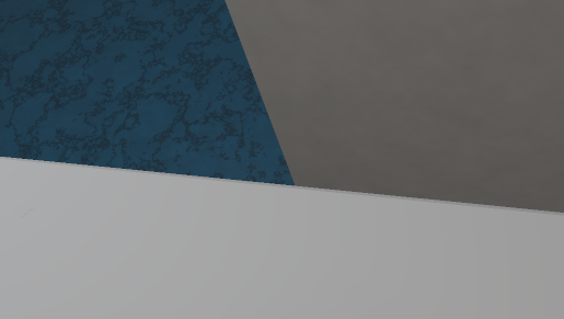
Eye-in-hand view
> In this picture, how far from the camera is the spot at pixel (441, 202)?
16.4 centimeters.
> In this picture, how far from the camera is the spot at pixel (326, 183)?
99.2 centimeters.
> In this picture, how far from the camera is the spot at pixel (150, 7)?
146.2 centimeters.
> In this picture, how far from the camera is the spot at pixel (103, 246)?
18.1 centimeters.
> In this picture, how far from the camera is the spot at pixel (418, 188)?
92.6 centimeters.
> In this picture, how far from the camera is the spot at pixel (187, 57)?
133.2 centimeters.
